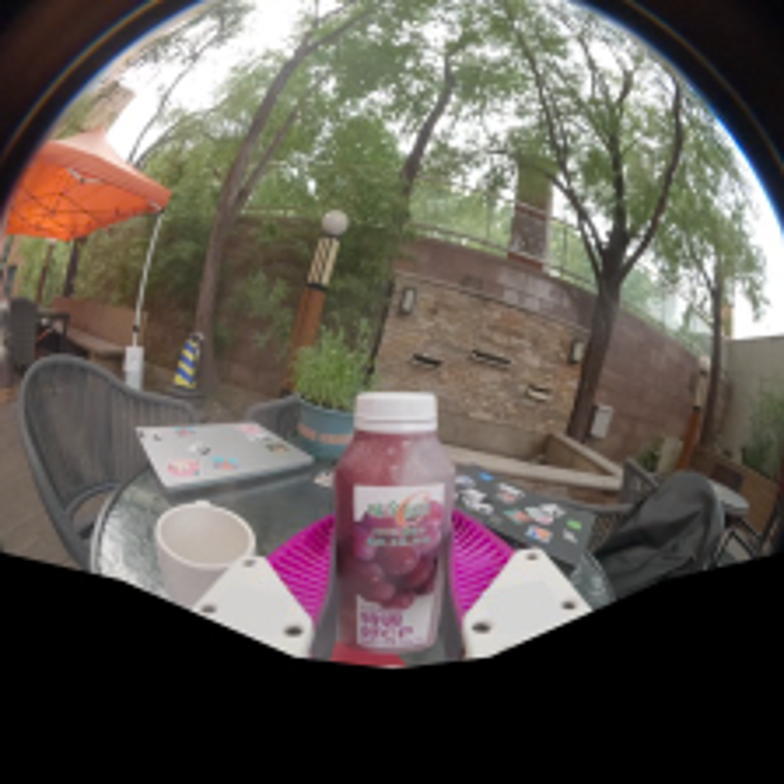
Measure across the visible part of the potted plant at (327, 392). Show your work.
Actual span ≈ 13.2 cm
Opposite edges: (299, 392), (358, 392)
Apparent span = 358 - 299 = 59 px
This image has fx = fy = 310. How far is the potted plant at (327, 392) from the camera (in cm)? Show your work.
Depth = focal length · actual span / apparent span = 310 · 13.2 / 59 = 69.4 cm
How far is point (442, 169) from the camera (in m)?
2.925
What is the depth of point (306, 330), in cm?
247.7
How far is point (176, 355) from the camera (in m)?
2.822
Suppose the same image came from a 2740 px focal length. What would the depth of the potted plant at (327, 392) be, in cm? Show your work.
Depth = focal length · actual span / apparent span = 2740 · 13.2 / 59 = 613.0 cm
